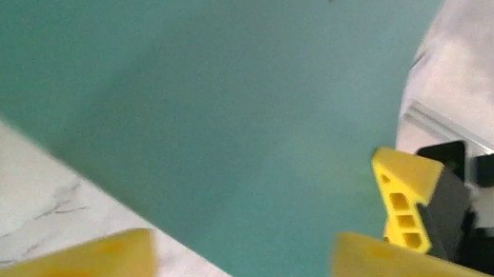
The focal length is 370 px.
For the tool tip to get to the folder at (204,49), move it 1.4cm left, 3.6cm up and 5.4cm forward.
